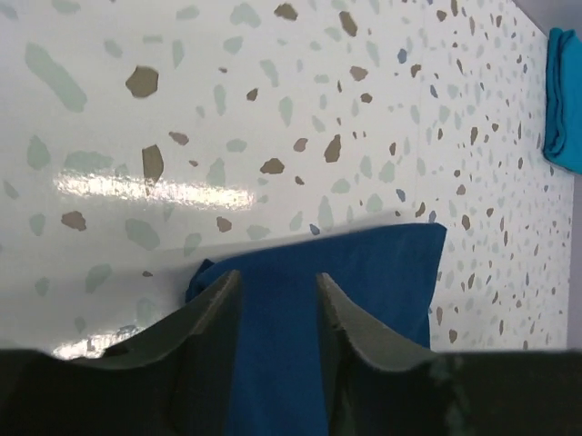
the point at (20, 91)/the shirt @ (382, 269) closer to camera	the point at (20, 91)
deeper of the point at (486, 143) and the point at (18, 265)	the point at (486, 143)
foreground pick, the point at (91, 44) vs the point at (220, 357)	the point at (220, 357)
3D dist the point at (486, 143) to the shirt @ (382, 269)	253 millimeters
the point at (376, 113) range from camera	300 millimeters
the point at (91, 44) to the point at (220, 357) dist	162 millimeters
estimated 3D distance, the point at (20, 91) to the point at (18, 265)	77 millimeters
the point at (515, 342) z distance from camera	500 millimeters
